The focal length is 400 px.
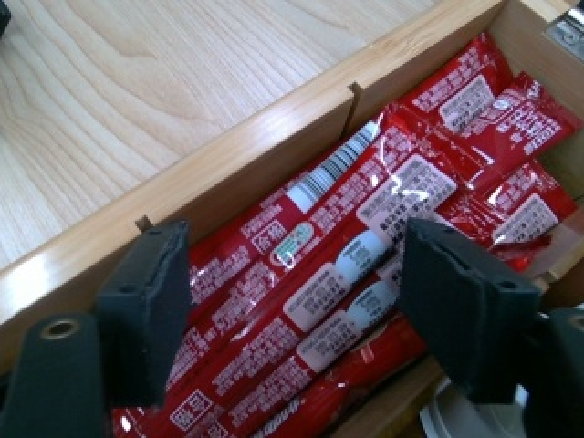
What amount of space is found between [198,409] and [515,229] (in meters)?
0.108

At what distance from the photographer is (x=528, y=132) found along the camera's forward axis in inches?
5.24

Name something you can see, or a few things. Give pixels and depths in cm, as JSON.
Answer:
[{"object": "box wall", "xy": [241, 156], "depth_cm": 10.3}, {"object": "wooden divider", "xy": [566, 245], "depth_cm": 10.7}, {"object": "red sachets", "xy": [351, 274], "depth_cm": 10.5}]

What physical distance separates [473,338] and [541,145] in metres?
0.093

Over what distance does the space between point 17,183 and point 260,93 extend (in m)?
0.123

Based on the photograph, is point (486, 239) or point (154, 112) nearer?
point (486, 239)

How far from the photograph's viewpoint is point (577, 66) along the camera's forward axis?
13.2 cm

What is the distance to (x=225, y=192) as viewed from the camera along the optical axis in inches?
4.14

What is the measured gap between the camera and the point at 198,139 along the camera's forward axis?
189 millimetres

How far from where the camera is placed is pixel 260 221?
0.113 meters

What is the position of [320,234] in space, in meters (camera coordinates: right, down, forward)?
(0.007, 0.004, 0.108)

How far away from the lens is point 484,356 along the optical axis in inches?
2.60

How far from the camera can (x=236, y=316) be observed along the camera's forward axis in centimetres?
10.1

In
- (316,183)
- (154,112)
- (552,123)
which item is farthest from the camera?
(154,112)

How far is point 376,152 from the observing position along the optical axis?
4.56 inches

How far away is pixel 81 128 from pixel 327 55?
0.133 meters

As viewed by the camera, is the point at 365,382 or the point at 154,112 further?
the point at 154,112

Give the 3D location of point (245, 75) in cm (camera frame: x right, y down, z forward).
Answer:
(-2.5, -7.5, 20.6)
